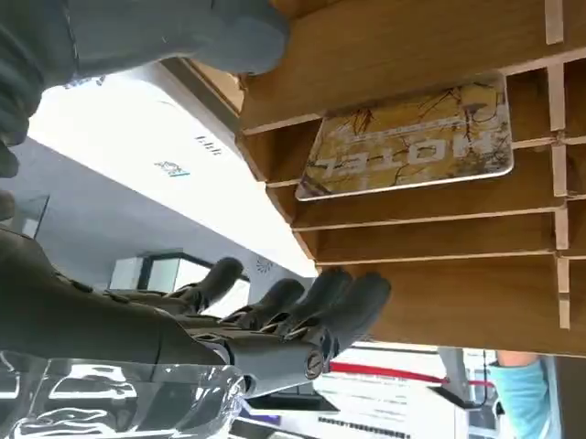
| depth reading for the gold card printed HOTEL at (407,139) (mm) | 108 |
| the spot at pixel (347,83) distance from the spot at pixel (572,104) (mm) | 68 |
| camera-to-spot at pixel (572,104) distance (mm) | 119 |
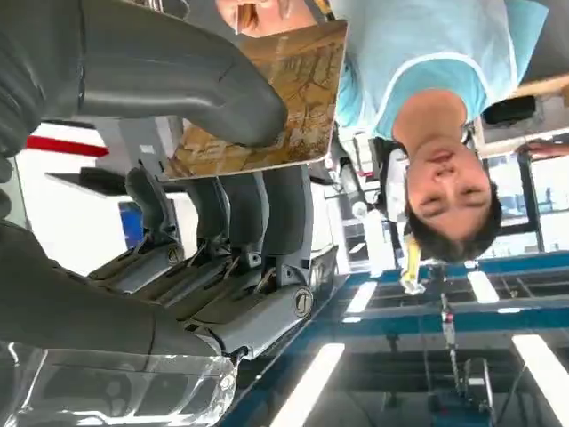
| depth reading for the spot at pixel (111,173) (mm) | 1314 |
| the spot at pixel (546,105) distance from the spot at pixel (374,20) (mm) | 2370 |
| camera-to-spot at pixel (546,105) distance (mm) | 2511 |
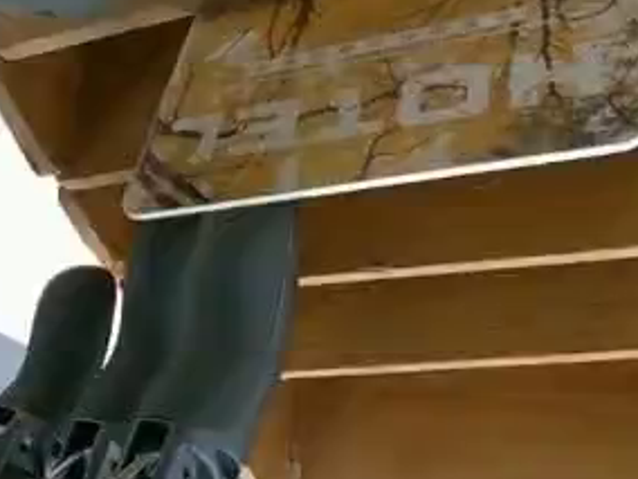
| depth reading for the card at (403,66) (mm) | 111 |
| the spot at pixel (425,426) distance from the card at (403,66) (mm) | 131 |
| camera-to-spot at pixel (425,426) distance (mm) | 226 |
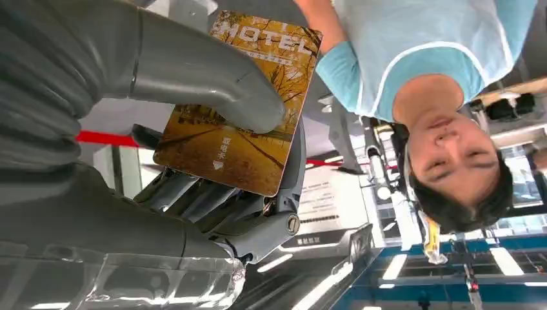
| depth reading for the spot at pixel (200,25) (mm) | 1539 |
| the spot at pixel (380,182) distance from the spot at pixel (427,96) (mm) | 1517 |
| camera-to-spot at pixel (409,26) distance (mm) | 586 |
